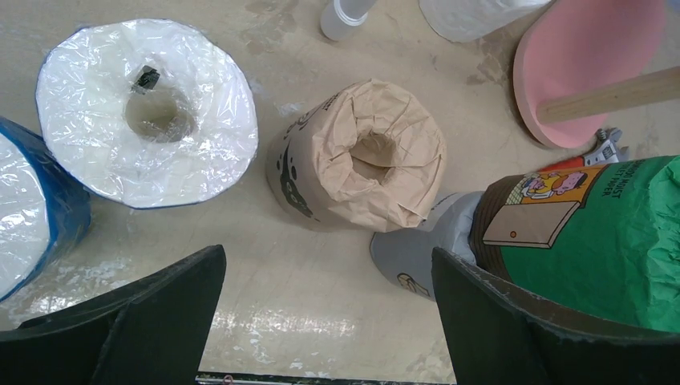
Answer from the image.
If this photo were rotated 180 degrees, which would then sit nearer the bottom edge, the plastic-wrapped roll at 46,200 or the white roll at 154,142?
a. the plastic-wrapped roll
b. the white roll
b. the white roll
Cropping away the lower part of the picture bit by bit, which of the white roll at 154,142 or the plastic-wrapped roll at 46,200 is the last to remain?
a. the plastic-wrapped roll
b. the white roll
b. the white roll
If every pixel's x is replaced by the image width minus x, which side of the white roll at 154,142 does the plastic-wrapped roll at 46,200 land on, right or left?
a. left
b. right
b. right
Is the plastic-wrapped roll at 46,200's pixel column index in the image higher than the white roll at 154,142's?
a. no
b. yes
a. no
